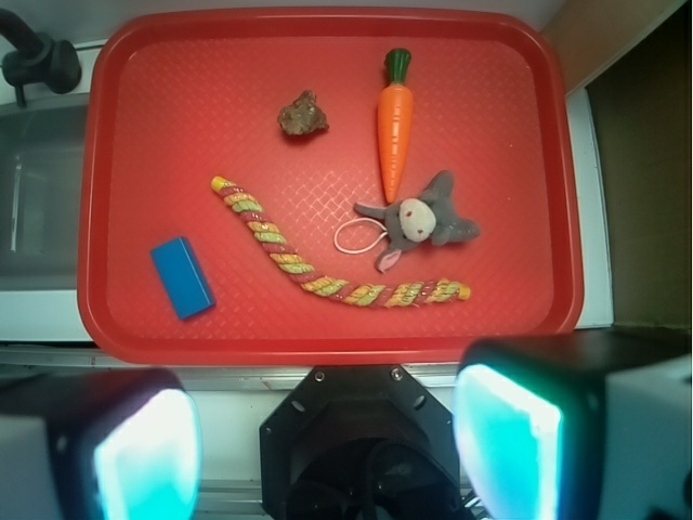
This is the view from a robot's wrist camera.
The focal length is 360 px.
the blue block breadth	1.3 inches
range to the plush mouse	10.1 inches
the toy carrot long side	5.0 inches
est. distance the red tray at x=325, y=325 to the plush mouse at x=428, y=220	4.5 inches
